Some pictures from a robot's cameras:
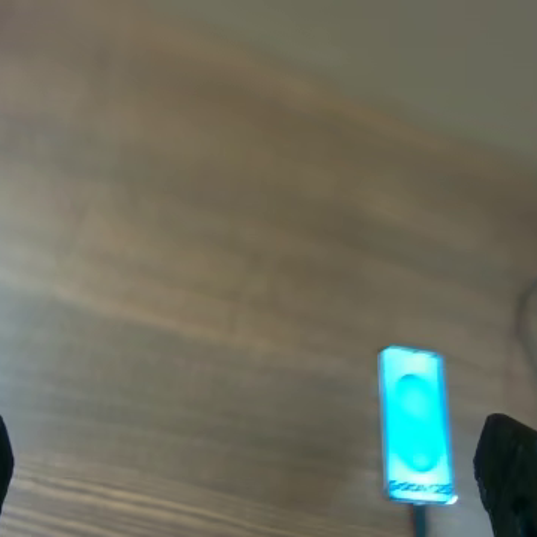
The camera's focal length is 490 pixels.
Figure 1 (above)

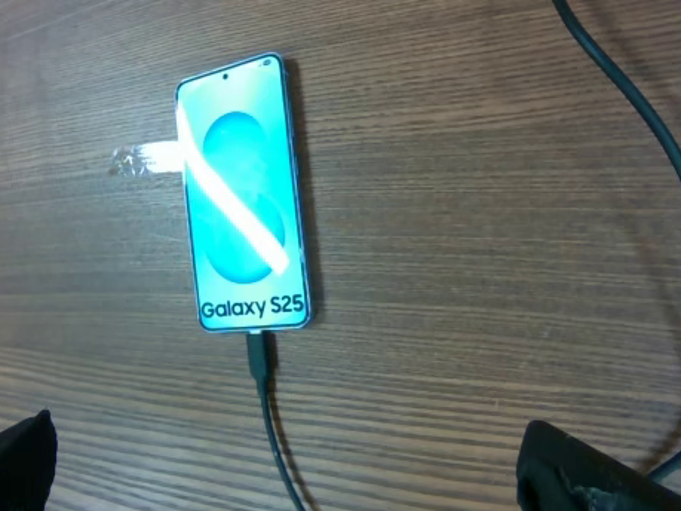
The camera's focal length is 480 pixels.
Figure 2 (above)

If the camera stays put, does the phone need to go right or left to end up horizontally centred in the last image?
Right

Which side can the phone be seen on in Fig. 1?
Right

